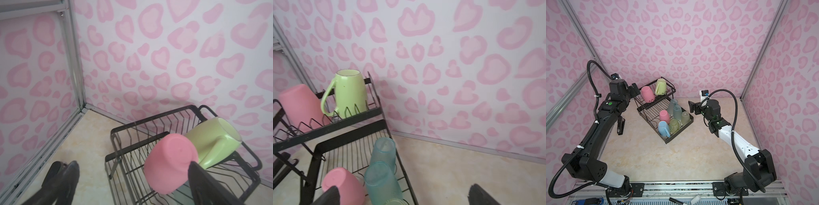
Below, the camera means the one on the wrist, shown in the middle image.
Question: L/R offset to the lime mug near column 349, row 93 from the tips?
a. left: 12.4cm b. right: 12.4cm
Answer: a.

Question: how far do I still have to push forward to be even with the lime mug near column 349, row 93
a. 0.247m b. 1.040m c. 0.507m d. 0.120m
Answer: a.

